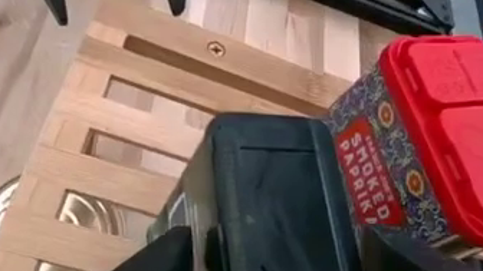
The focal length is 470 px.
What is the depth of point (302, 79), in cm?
21.7
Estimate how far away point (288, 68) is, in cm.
21.9
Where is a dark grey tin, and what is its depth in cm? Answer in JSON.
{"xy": [276, 244], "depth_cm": 9.7}
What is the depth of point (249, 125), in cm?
10.8
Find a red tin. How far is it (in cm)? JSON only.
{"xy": [450, 149], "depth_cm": 12.3}
